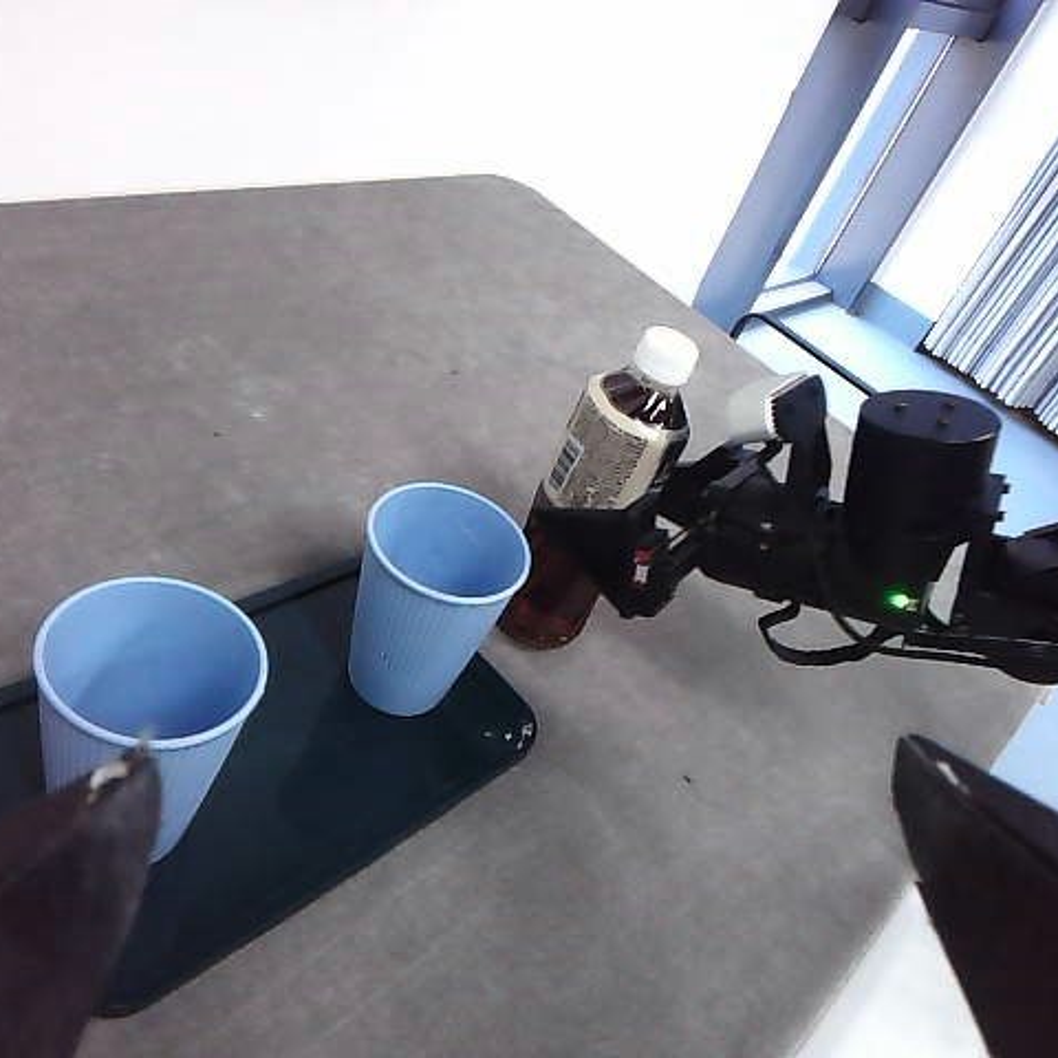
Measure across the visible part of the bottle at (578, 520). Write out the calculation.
True size ≈ 20.9 cm
Endpoints: (515, 638), (679, 333)
Apparent size = sqrt((679 - 515)^2 + (638 - 333)^2) = 346 px
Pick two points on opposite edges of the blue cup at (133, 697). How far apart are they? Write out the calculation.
True size ≈ 7.9 cm
Endpoints: (36, 642), (228, 752)
Apparent size = sqrt((228 - 36)^2 + (752 - 642)^2) = 221 px
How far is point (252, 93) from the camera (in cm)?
85.3
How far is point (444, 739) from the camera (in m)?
0.541
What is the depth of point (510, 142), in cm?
115.6
